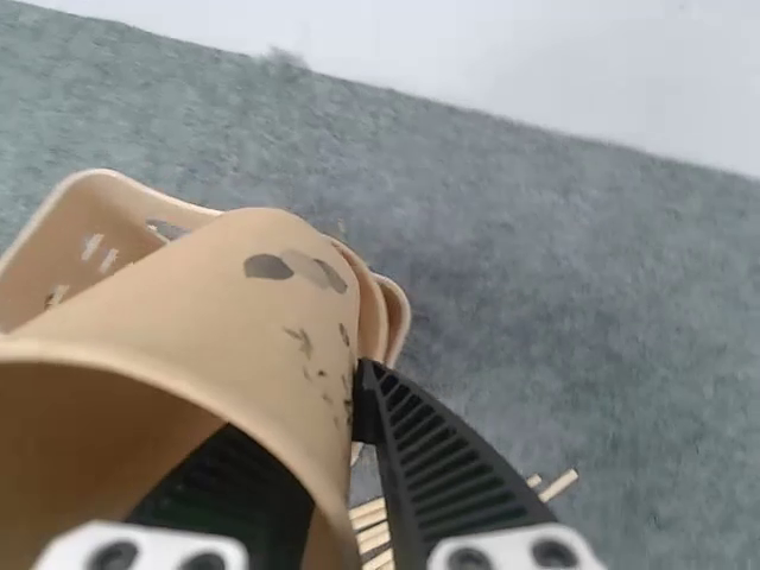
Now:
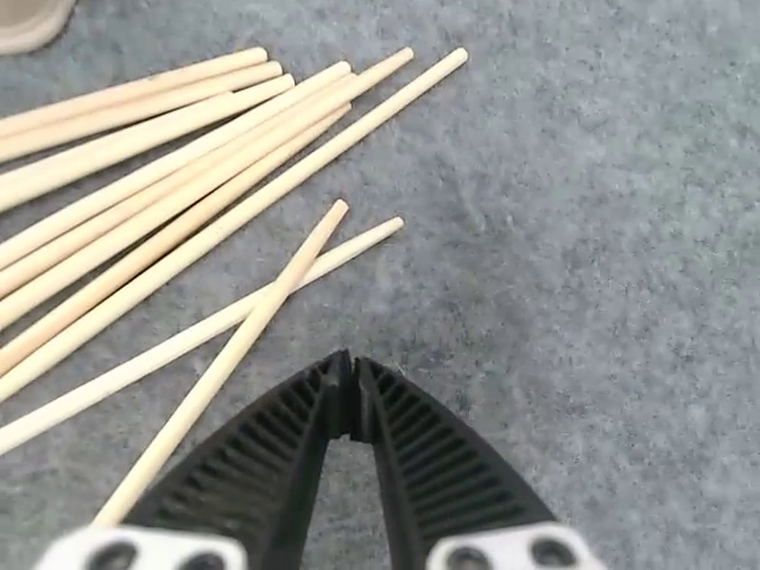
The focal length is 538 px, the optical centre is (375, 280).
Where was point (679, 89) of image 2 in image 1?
[741, 488]
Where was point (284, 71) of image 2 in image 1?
hidden
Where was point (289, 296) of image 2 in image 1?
out of view
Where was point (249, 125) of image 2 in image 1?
hidden
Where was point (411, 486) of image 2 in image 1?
on the gripper
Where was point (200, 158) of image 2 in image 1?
hidden
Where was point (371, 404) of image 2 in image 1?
on the gripper
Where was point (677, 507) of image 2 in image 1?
out of view
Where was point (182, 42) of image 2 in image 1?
hidden
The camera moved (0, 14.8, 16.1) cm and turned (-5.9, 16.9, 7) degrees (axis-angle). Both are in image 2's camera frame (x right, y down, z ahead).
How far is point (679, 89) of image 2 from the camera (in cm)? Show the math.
Match in image 1: (741, 488)
Lens distortion: small
With the camera's turn undone = (741, 488) rotated by (5.9, -16.9, -7) degrees = (552, 373)
Parallax in y = 373 − 89 = 284 px
Pixels from centre = 373 − 280 = 93 px
Depth = (focal length × move down − pixels from centre × move ahead) ÷ parallax = (538 × 14.8 − 93 × 16.1) ÷ 284 = (7962.4 − 1497.3) ÷ 284 = 6465.1 ÷ 284 = 22.8 cm
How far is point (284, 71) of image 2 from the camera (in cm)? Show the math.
Match in image 1: hidden, so can't triangulate
Depth ≈ 18.1 cm
